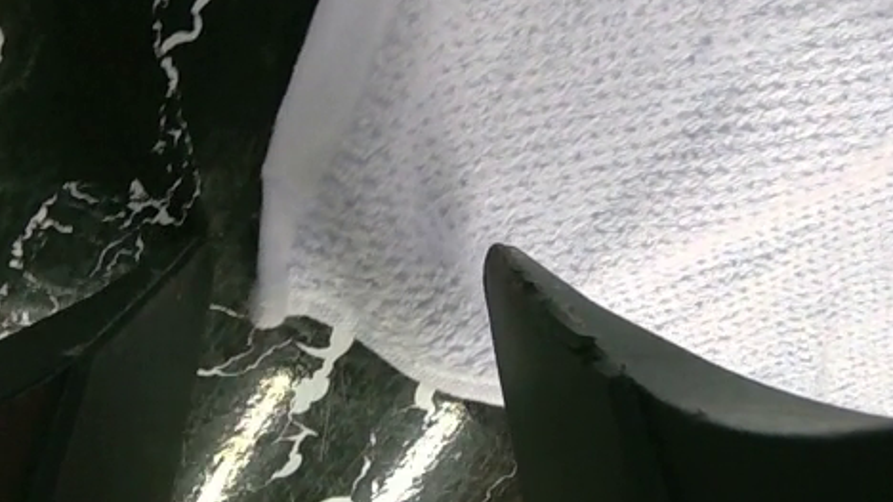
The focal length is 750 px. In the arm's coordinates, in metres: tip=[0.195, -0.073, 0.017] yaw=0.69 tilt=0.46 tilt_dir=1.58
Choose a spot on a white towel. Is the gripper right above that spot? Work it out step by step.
White towel: pixel (638, 31)
Where the gripper would land: (329, 229)
Error right in the image: about 0.067 m
Error up in the image: about 0.038 m
Image right, in the arm's axes = (cos(yaw), sin(yaw)) = (cos(0.69), sin(0.69)) = (0.771, 0.637)
Image up, in the arm's axes = (-sin(yaw), cos(yaw)) = (-0.637, 0.771)
Move = error right * image right + error up * image up = 0.067 * (0.771, 0.637) + 0.038 * (-0.637, 0.771) = (0.027, 0.072) m
Goal = tip + move = (0.195, -0.073) + (0.027, 0.072) = (0.222, -0.001) m
Distance to move = sqrt(0.027^2 + 0.072^2) = 0.077 m
Lined up (within 0.02 m)? 0.077 >= 0.02, so no
